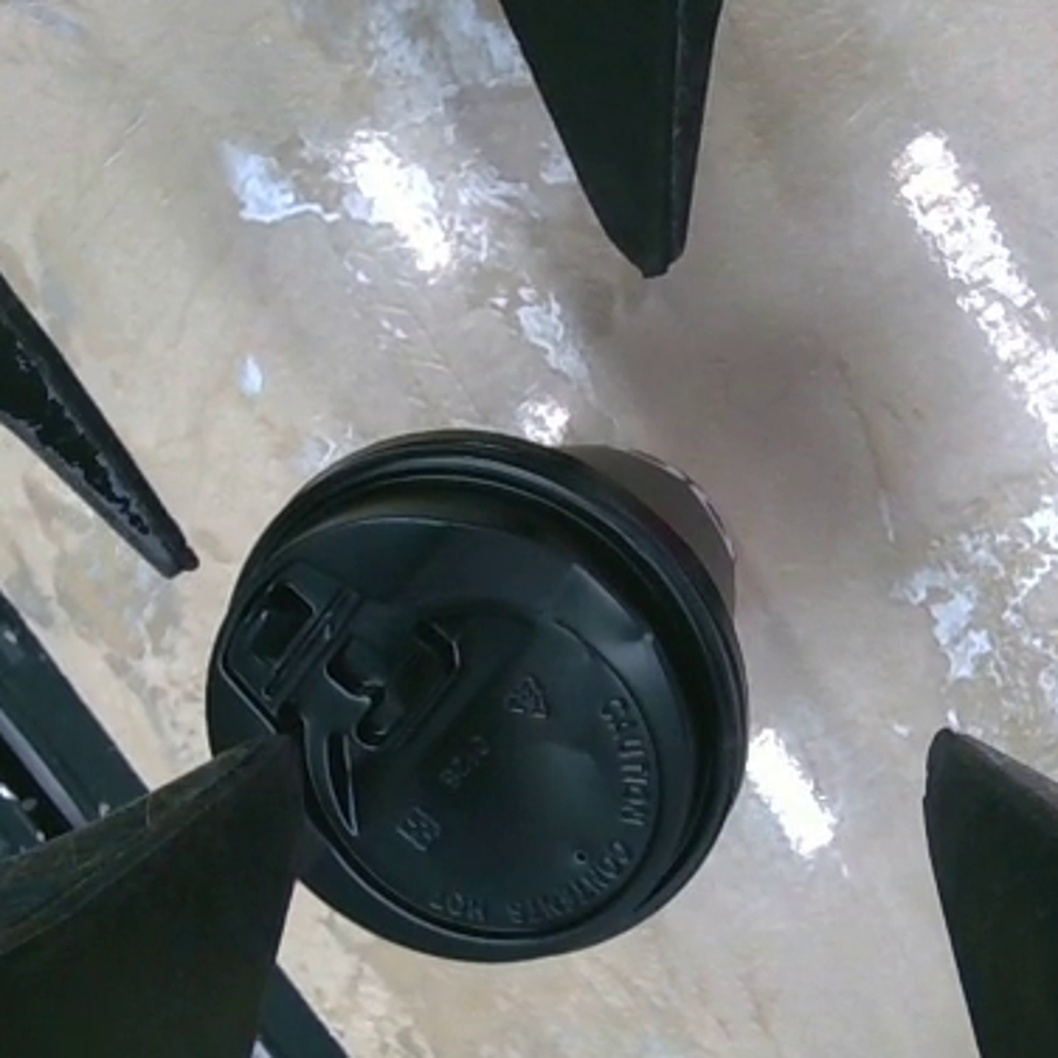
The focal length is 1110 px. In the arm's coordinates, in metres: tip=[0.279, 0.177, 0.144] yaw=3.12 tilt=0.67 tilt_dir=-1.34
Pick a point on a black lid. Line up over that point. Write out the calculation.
Black lid: at (491, 642)
Spot straight below the gripper: (631, 724)
Offset right in the image ≈ -0.021 m
Offset up in the image ≈ 0.012 m
Image right, in the arm's axes = (cos(yaw), sin(yaw)) = (cos(3.12), sin(3.12)) = (-1.000, 0.022)
Image up, in the arm's axes = (-sin(yaw), cos(yaw)) = (-0.022, -1.000)
Move = offset right × image right + offset up × image up = -0.021 × (-1.000, 0.022) + 0.012 × (-0.022, -1.000) = (0.021, -0.012) m
Target = tip + move = (0.279, 0.177) + (0.021, -0.012) = (0.300, 0.165) m
Distance to move = √(0.021² + (-0.012)²) = 0.024 m
Already lined up (within 0.02 m)? 0.024 ≥ 0.02, so no
